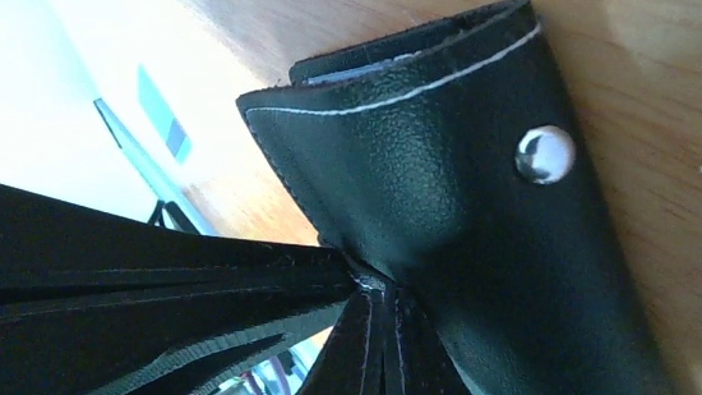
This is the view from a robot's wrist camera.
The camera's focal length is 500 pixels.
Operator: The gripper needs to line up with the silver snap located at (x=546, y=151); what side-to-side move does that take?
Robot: 0.7 inches right.
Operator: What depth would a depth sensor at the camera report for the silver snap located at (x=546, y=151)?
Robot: 2.2 inches.
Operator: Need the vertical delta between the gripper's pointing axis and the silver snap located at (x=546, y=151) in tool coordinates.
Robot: 1.8 inches up.
